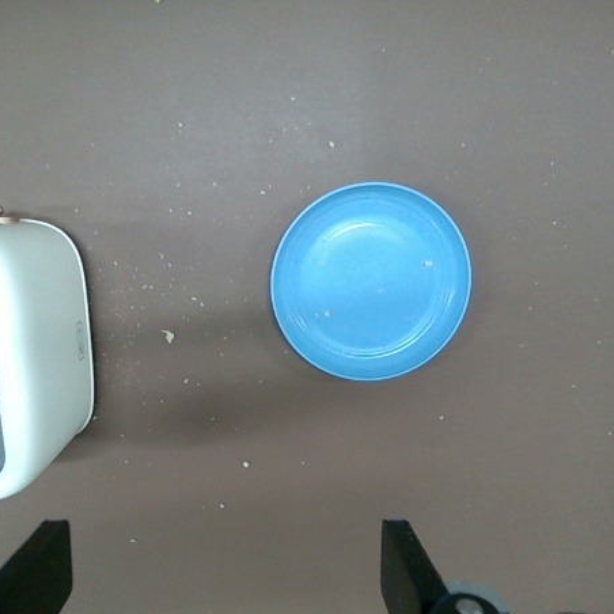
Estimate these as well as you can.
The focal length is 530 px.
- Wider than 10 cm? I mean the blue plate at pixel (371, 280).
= yep
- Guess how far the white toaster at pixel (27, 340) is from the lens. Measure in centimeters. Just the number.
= 40.6
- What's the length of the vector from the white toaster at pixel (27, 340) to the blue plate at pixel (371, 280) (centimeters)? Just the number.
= 32.7
